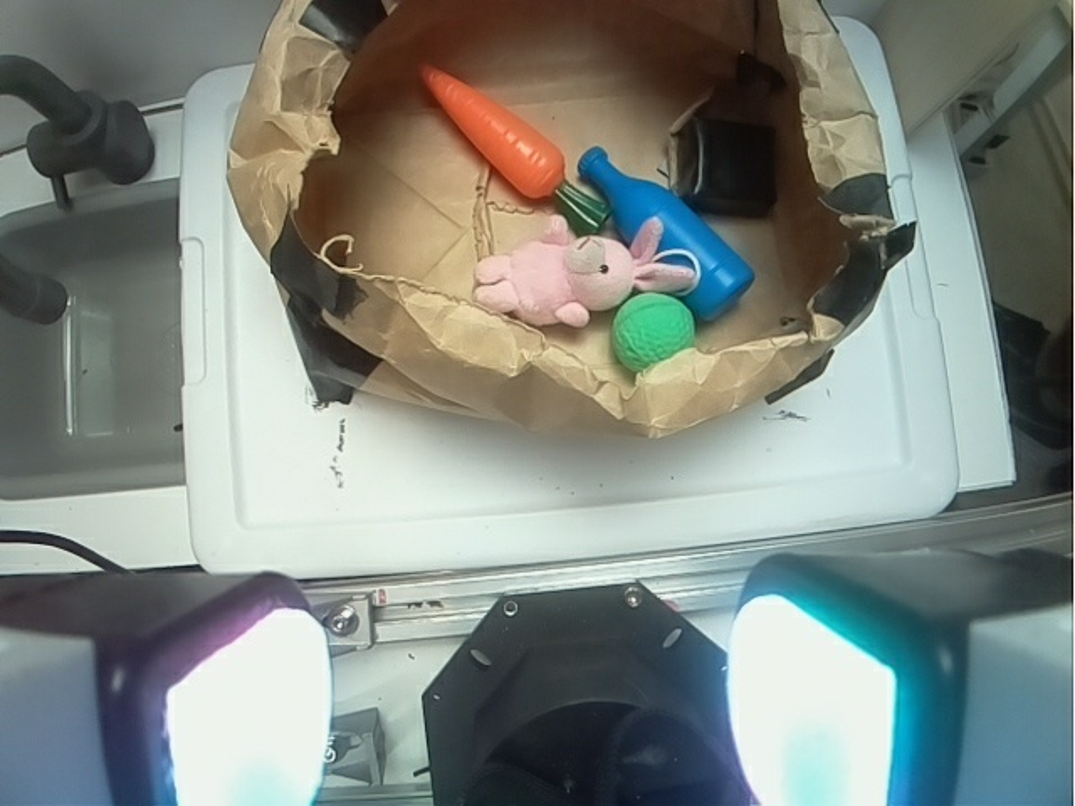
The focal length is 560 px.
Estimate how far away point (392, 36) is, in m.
0.267
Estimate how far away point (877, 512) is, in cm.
27.5
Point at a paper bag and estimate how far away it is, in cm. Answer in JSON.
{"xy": [367, 202], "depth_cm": 29.6}
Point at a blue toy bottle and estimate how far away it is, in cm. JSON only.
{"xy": [635, 200], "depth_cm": 27.6}
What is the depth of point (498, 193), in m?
0.298
